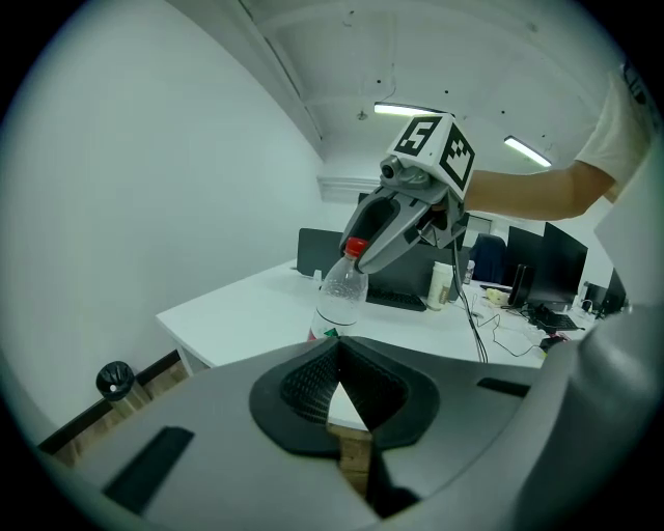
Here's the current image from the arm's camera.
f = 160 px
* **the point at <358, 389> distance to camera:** 8.7 centimetres
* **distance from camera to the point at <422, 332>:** 43.6 centimetres
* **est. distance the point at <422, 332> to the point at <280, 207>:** 208.1 centimetres
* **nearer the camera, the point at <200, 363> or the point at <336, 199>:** the point at <200, 363>
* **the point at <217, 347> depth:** 27.5 centimetres
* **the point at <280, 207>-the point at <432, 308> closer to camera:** the point at <432, 308>
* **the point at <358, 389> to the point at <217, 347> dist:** 34.8 centimetres
